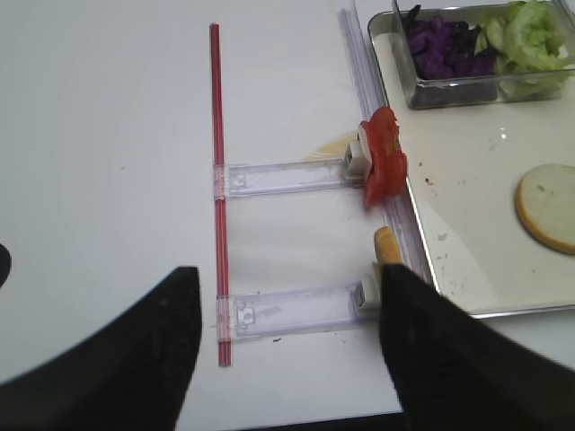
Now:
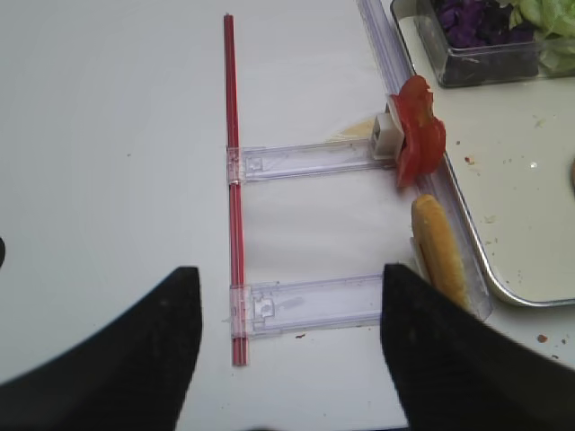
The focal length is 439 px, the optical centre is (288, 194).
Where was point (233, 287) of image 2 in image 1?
[219, 297]
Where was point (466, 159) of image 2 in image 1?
[426, 180]
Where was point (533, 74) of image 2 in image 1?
[492, 98]
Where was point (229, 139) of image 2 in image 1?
[215, 154]
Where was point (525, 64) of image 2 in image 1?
[485, 91]
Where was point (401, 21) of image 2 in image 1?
[376, 39]
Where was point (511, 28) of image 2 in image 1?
[476, 53]
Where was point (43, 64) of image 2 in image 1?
[34, 70]
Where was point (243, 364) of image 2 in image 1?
[228, 365]
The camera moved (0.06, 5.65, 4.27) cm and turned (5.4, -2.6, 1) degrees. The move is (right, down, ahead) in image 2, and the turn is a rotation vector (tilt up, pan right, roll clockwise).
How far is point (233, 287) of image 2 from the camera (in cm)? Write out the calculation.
Same point in image 1: (219, 297)
Lens distortion: small
With the camera's turn undone = (219, 297) rotated by (-5.4, 2.6, -1) degrees = (240, 342)
Parallax in y = 342 - 287 = 55 px
Pixels from centre = 342 - 194 = 148 px
Depth = (focal length * move down - pixels from centre * move ahead) / parallax = (439 * 5.65 - 148 * 4.27) / 55 = (2480.35 - 631.96) / 55 = 1848.39 / 55 = 33.6 cm
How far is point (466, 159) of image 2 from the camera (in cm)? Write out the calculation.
Same point in image 1: (426, 180)
Lens distortion: small
With the camera's turn undone = (426, 180) rotated by (-5.4, 2.6, -1) degrees = (449, 219)
Parallax in y = 219 - 159 = 60 px
Pixels from centre = 219 - 194 = 25 px
Depth = (focal length * move down - pixels from centre * move ahead) / parallax = (439 * 5.65 - 25 * 4.27) / 60 = (2480.35 - 106.75) / 60 = 2373.6 / 60 = 39.6 cm
